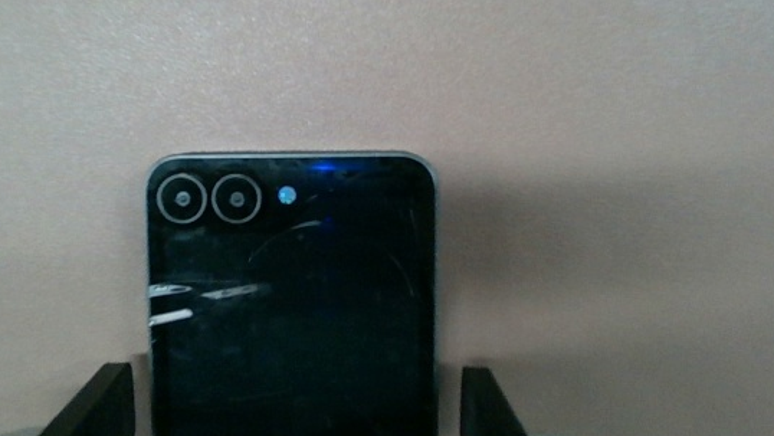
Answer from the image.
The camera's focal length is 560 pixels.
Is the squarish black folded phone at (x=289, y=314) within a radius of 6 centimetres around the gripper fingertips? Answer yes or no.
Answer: yes
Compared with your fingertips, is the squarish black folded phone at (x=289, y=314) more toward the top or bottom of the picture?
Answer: top
